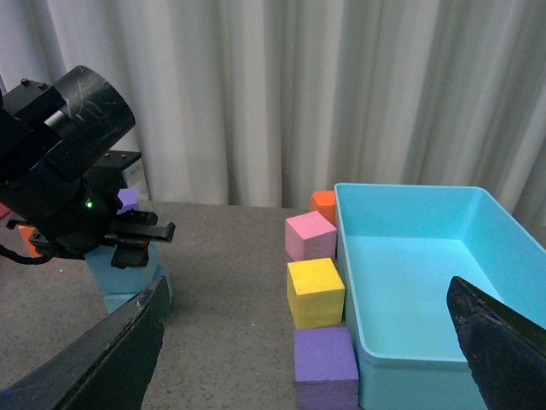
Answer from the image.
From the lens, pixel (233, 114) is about 64 cm away.
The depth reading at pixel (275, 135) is 63 cm.
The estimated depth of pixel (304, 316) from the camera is 42 cm.
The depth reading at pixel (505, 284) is 47 cm.
